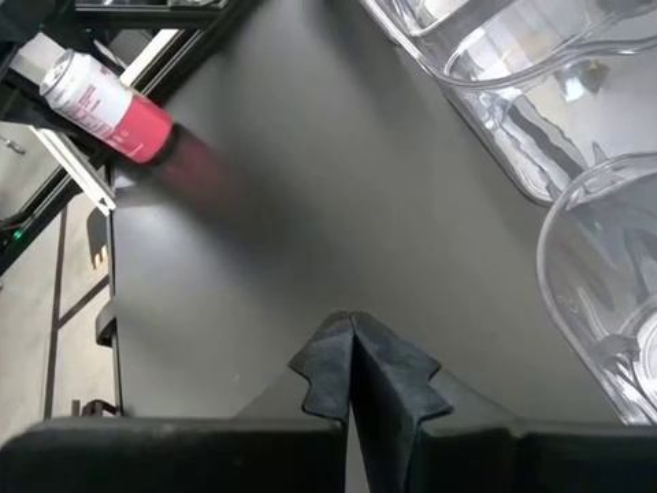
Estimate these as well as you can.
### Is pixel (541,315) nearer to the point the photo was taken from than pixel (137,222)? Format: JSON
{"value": true}

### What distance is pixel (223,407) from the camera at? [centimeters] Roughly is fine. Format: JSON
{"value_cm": 29}

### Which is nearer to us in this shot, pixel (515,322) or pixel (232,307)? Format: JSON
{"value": "pixel (515,322)"}

